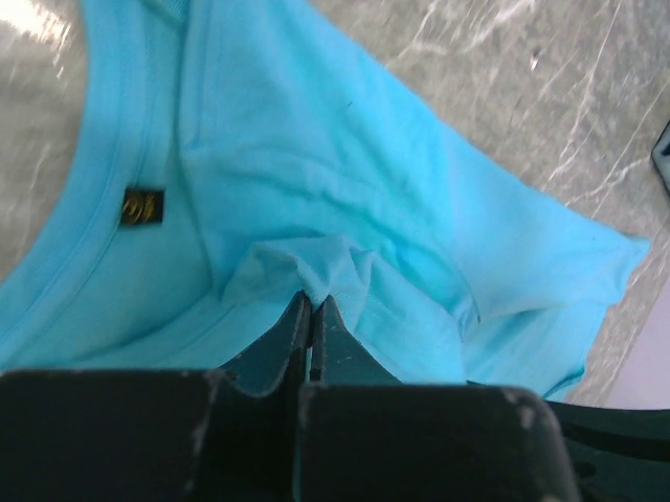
How far does point [300, 122] lie from the point of view of this shot? Reply in plain English. Answer: About 19.1 cm from the camera.
What's the camera depth reading for point [634, 165]? Reply in plain English. Answer: I'd estimate 45.2 cm.
Find out if point [393, 217] is farther than 50 cm from the camera
(Y/N) Answer: N
camera to point [152, 149] distance pls
Reply in plain English. Answer: The camera is 16.1 cm from point [152, 149].
Estimate how far from the lens point [574, 252] is. Reply in plain English. Answer: I'd estimate 41.5 cm.
Distance between point [300, 122] and point [25, 140] please
Reply in plain English. Answer: About 10.7 cm.
Roughly how far is point [634, 165] from point [152, 149] in the actual scene? Reply in plain English. Answer: Straight line: 50.4 cm.
